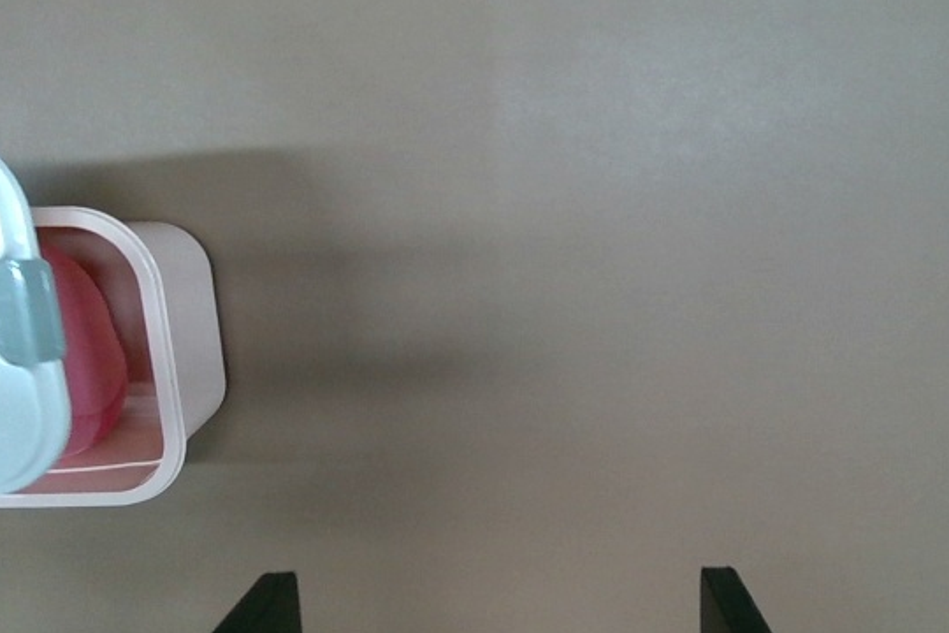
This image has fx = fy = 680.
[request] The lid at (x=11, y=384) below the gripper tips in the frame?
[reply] no
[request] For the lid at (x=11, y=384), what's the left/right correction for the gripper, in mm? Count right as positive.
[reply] -321
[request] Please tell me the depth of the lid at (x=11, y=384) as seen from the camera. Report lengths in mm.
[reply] 419
